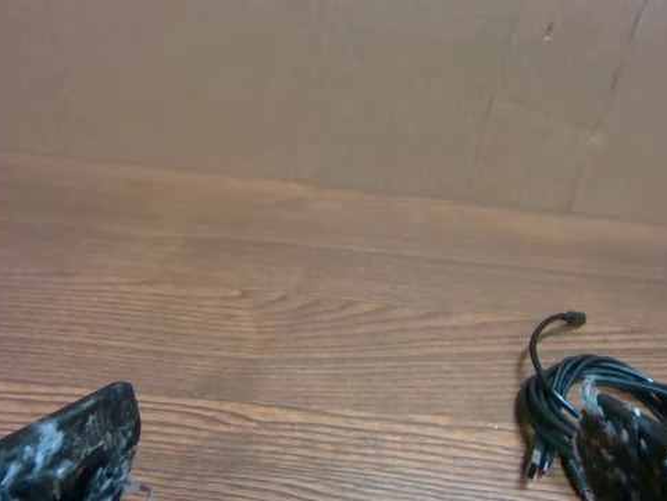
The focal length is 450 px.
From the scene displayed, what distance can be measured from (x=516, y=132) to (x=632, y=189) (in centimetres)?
19.3

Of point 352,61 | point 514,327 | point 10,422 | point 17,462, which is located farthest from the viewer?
point 352,61

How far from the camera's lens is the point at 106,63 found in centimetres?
57.1

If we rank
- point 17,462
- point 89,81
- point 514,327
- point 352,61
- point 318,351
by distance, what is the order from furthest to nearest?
1. point 89,81
2. point 352,61
3. point 514,327
4. point 318,351
5. point 17,462

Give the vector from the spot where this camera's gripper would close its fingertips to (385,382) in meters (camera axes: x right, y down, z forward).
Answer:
(0.032, 0.061, 0.230)

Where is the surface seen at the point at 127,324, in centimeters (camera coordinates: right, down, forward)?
(-15.8, 5.7, 35.8)

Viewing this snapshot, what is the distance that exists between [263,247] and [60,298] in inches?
7.10

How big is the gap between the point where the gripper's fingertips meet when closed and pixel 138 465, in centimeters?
21.9

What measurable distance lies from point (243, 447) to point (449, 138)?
456 millimetres

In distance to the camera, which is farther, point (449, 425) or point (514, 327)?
point (514, 327)

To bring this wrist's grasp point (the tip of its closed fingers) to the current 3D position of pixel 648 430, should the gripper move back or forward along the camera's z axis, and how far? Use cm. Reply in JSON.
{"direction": "back", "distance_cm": 2.4}

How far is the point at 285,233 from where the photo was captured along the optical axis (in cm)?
50.2

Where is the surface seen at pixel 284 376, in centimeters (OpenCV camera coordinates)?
(-3.4, 8.9, 32.3)

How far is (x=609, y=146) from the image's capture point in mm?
571

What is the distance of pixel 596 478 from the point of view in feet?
0.278

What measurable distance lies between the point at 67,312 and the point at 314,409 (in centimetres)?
21.3

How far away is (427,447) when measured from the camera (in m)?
0.280

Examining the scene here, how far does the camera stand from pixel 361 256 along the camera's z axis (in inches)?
18.52

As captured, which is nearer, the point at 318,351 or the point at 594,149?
the point at 318,351

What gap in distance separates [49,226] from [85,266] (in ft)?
0.305

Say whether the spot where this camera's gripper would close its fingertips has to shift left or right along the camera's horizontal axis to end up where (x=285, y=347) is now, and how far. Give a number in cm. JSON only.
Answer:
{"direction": "left", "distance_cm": 4.2}

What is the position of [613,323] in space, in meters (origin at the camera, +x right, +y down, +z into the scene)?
(0.262, 0.068, 0.402)

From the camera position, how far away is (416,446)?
0.920ft

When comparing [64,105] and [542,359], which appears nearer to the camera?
[542,359]

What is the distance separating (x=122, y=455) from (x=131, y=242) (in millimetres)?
402

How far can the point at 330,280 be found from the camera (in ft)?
1.413

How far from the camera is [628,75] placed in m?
0.529
